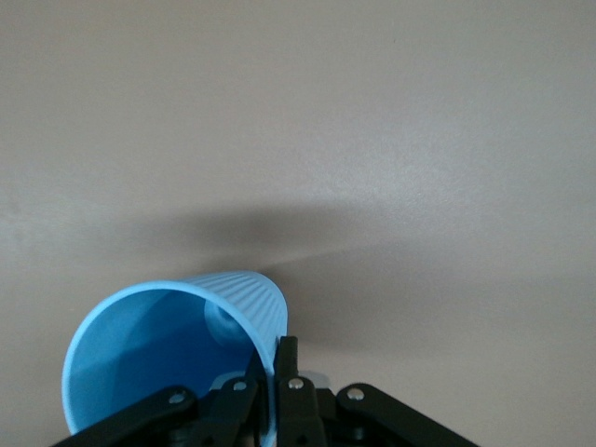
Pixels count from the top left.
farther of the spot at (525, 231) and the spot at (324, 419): the spot at (525, 231)
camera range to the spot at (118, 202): 26.7 cm
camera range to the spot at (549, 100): 24.3 cm
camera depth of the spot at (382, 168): 25.3 cm
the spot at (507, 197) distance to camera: 24.8 cm
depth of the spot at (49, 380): 27.8 cm
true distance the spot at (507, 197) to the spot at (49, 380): 36.8 cm
